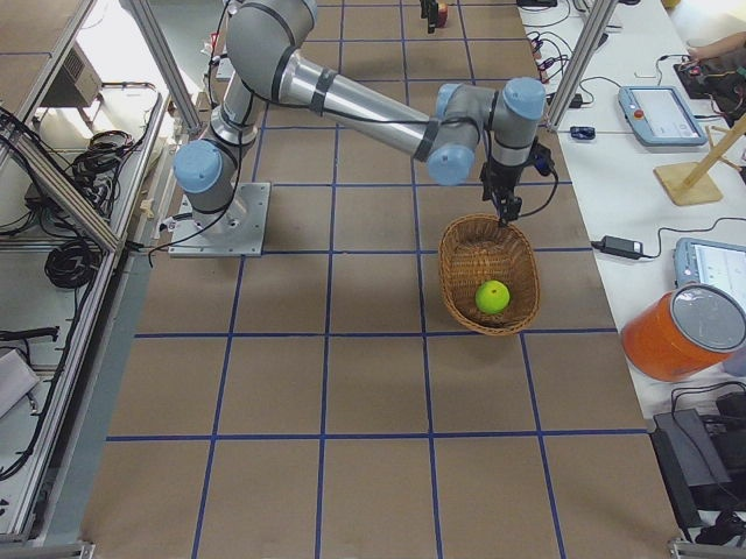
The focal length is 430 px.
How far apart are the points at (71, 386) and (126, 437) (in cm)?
98.1
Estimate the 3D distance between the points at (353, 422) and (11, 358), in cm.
154.4
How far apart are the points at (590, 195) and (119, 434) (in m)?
1.454
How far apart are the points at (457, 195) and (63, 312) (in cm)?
170.4
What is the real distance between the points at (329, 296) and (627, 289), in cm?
83.3
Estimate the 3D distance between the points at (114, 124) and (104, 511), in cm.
219.9
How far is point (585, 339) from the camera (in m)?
1.052
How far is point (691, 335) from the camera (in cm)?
91.4
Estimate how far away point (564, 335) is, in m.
1.057
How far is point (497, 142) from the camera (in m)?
0.843
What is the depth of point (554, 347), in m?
1.041
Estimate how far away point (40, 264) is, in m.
1.926
